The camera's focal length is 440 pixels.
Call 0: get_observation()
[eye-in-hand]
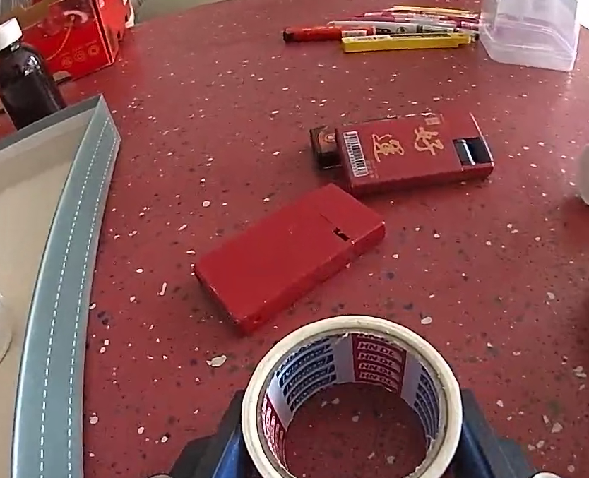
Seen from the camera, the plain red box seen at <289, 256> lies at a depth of 15 centimetres.
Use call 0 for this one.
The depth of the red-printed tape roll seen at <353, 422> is 12 centimetres.
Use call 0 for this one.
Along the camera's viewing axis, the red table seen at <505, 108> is 23 centimetres out.
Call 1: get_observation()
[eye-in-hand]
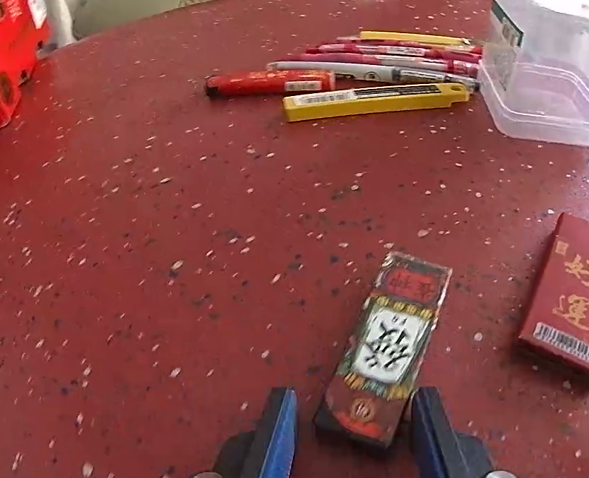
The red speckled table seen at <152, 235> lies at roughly 18 centimetres from the camera.
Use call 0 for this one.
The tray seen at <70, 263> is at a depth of 16 centimetres.
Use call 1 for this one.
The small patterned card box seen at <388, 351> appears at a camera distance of 12 centimetres.
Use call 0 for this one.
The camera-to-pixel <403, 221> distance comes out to 17 centimetres.
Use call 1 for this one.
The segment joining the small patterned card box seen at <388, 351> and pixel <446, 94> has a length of 16 centimetres.
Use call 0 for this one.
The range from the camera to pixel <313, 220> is 17 centimetres.
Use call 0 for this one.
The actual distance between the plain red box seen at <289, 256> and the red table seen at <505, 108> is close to 17 centimetres.
